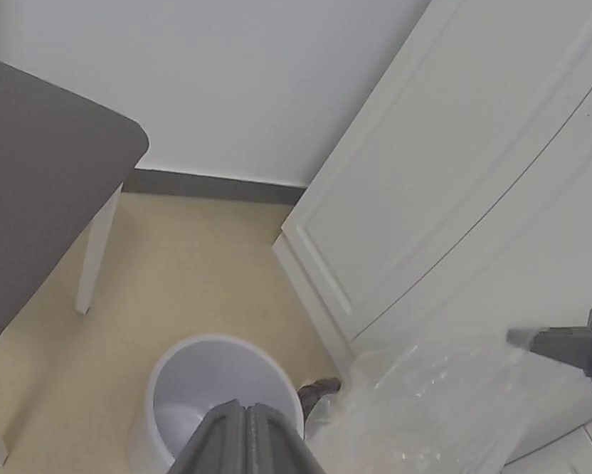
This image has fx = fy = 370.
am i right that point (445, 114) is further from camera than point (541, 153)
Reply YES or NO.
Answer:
YES
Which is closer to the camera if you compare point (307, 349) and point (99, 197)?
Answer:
point (99, 197)
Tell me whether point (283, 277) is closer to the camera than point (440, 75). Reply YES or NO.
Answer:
NO
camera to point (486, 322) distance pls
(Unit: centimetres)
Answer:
65.7
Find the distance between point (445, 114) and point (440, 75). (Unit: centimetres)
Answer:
9.0
